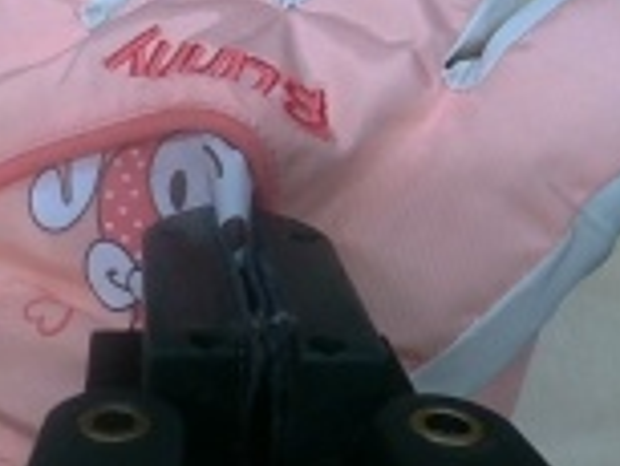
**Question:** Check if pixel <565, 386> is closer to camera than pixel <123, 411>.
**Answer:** no

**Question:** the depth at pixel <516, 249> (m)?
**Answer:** about 0.13m

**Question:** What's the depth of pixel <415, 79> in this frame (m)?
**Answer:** about 0.14m

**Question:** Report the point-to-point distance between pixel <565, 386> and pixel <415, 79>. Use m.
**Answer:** about 0.11m

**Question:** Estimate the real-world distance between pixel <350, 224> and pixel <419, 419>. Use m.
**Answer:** about 0.06m

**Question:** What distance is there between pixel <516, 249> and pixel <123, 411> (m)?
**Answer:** about 0.07m

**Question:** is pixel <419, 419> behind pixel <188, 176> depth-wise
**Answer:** no

